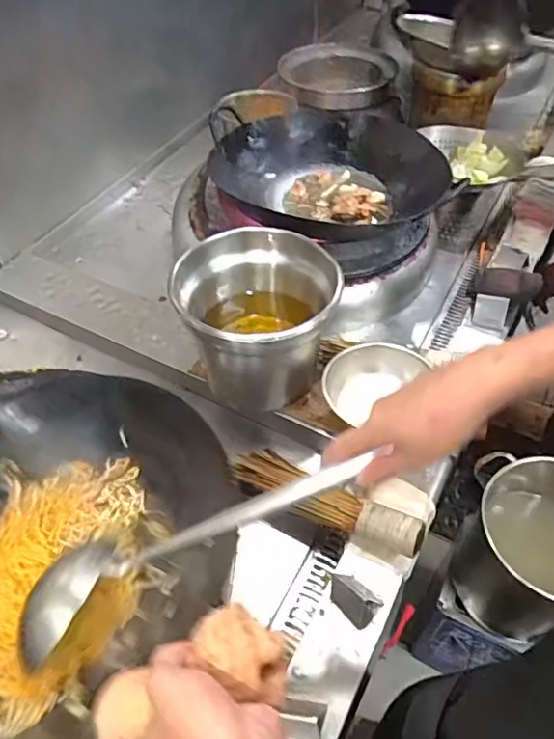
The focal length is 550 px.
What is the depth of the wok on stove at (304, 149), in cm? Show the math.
Edges: (207, 167), (452, 186)
Actual span ≈ 47.1 cm
Span in the image = √((452 - 207)² + (186 - 167)²) = 246 px
Depth = focal length × actual span / span in the image = 550 × 47.1 / 246 = 105.3 cm
